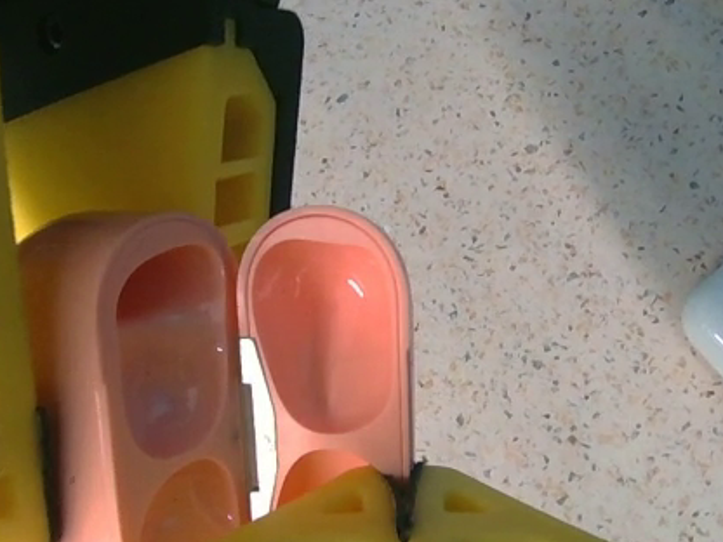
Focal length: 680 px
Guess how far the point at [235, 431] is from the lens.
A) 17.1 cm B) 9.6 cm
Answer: B)
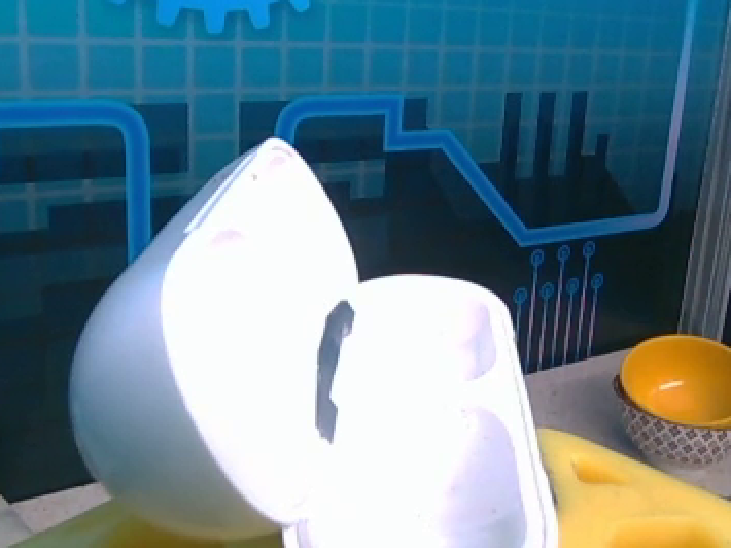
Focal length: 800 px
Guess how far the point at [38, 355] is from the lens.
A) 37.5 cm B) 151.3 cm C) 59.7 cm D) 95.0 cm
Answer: C)
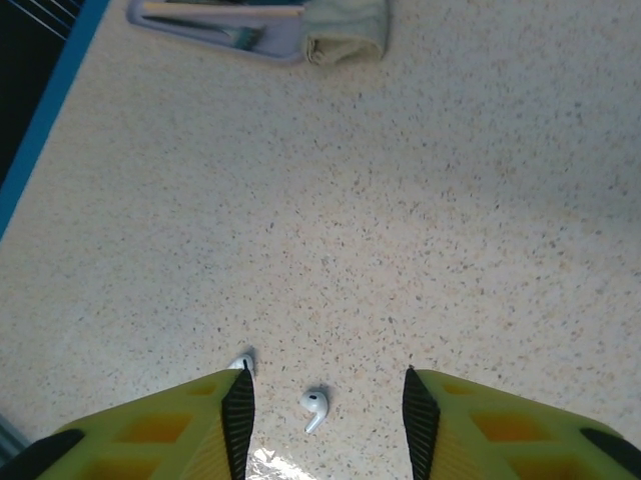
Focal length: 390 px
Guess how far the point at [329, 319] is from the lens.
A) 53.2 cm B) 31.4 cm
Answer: B)
